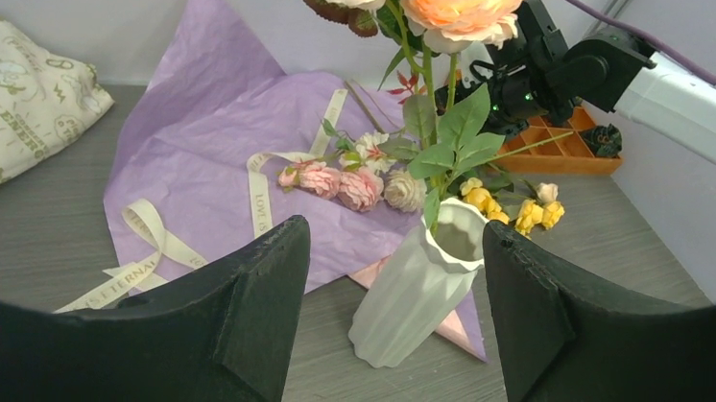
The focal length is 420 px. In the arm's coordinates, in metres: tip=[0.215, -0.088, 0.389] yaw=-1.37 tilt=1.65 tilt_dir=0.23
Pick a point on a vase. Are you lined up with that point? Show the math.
Vase: pixel (422, 284)
Going straight down, the gripper lands: below the picture
Error right in the picture ≈ 0.086 m
Error up in the picture ≈ 0.092 m
Picture right, in the arm's axes = (cos(yaw), sin(yaw)) = (cos(-1.37), sin(-1.37)) = (0.199, -0.980)
Picture up, in the arm's axes = (-sin(yaw), cos(yaw)) = (0.980, 0.199)
Move = error right · picture right + error up · picture up = 0.086 · (0.199, -0.980) + 0.092 · (0.980, 0.199) = (0.107, -0.066) m
Goal = tip + move = (0.215, -0.088) + (0.107, -0.066) = (0.322, -0.154) m
Distance to move = √(0.107² + (-0.066)²) = 0.126 m
Lined up (within 0.02 m)? 0.126 ≥ 0.02, so no
